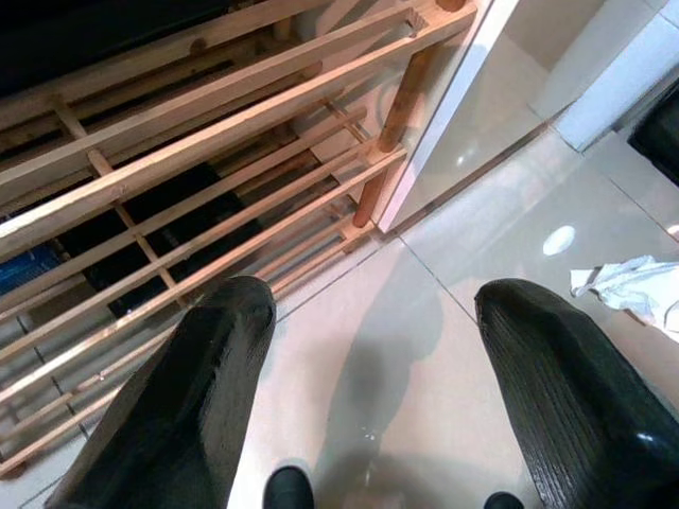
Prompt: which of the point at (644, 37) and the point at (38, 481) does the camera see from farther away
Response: The point at (644, 37) is the more distant one.

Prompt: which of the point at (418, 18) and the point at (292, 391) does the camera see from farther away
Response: The point at (292, 391) is the more distant one.

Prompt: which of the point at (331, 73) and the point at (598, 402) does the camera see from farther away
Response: The point at (331, 73) is the more distant one.

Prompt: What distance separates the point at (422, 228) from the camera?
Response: Its depth is about 80.5 centimeters.

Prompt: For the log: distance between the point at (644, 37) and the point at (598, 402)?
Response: Estimated: 106.1 centimeters.

